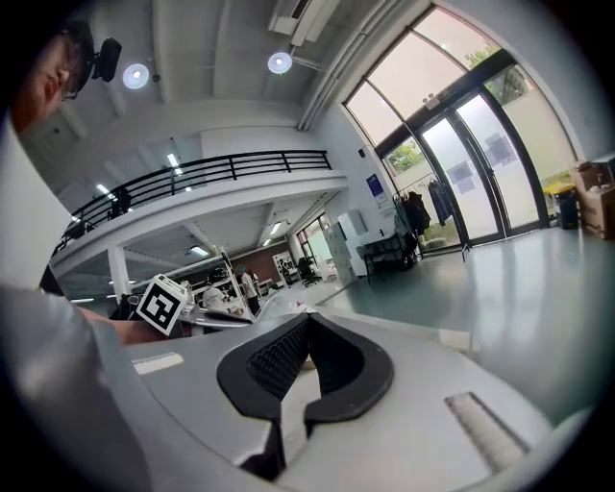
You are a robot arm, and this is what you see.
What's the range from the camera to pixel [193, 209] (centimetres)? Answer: 214.7 cm or so.
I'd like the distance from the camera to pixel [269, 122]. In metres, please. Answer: Somewhere near 3.384 m.
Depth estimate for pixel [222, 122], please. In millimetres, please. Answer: It's about 2840 mm away.
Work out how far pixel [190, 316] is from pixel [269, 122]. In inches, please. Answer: That's roughly 193.6 in.
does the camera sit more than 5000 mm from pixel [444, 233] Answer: No.
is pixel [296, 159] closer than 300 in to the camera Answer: Yes.
